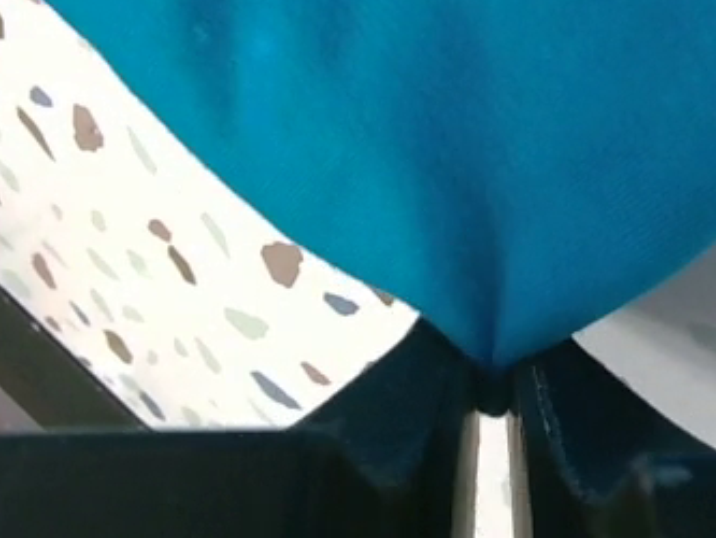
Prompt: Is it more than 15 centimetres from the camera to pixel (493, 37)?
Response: No.

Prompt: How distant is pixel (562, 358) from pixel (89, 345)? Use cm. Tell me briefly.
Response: Close to 29.6 centimetres.

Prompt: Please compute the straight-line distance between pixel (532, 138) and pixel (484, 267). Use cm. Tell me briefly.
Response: I get 2.0 centimetres.

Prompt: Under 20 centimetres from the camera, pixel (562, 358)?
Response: Yes.

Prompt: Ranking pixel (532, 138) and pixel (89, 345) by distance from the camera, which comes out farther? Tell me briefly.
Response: I think pixel (89, 345).

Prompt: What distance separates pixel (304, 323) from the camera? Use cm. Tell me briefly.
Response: I'd say 23.1 centimetres.

